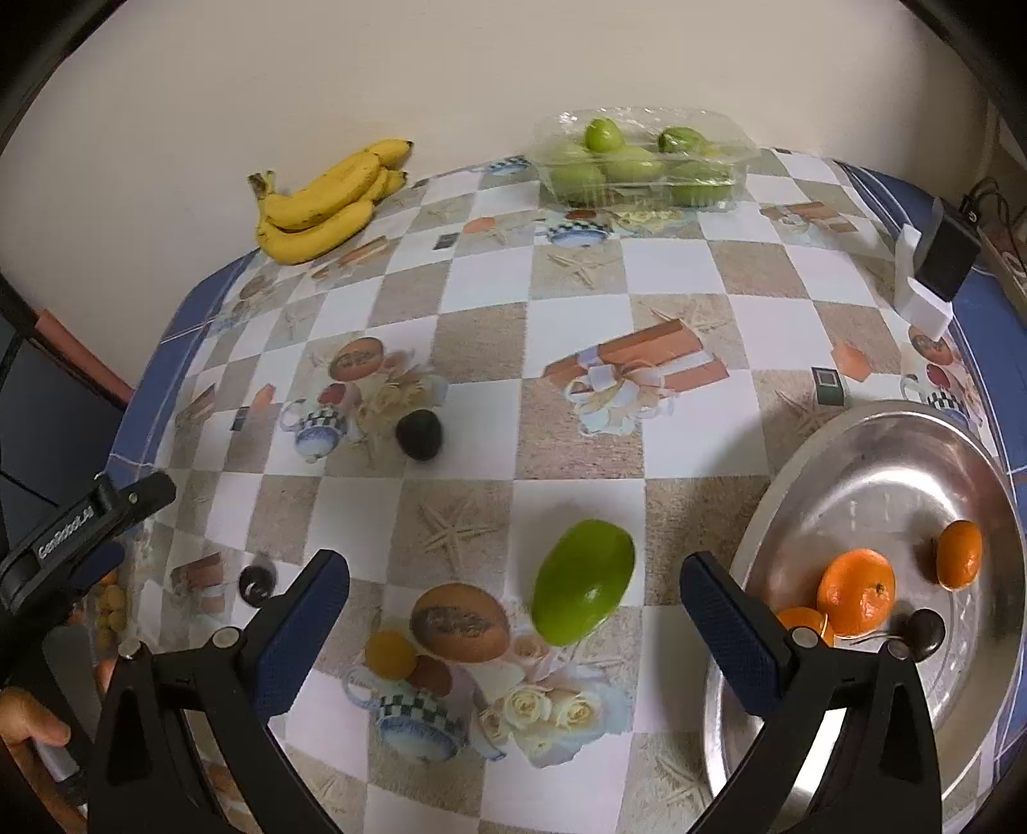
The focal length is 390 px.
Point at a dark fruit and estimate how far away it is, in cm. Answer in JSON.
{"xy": [418, 432], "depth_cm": 20.7}
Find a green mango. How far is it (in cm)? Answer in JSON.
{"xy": [583, 580], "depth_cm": 14.3}
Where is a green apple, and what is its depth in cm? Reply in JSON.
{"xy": [629, 166], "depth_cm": 23.6}
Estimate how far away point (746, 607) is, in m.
0.07
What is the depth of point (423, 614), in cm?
18.4
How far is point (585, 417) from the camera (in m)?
0.21
